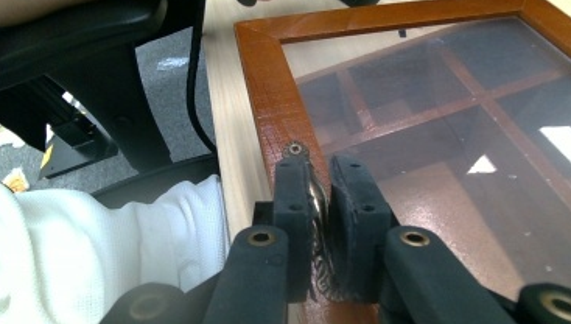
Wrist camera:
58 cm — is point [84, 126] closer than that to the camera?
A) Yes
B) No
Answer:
B
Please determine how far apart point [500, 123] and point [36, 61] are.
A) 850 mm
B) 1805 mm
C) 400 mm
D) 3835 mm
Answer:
C
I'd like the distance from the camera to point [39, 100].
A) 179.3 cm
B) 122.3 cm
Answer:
B
